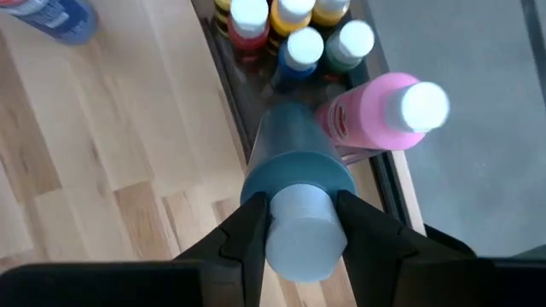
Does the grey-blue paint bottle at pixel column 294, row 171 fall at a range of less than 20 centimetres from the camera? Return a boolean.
True

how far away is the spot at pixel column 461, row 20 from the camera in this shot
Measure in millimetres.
~1267 millimetres.

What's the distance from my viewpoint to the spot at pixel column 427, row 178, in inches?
~49.7 inches.

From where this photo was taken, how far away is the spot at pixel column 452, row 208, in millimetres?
~1287 millimetres.

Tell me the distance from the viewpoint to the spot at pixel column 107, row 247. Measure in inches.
~11.3 inches.

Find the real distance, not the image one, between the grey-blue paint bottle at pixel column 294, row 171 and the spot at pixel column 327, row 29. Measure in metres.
~0.187 metres.

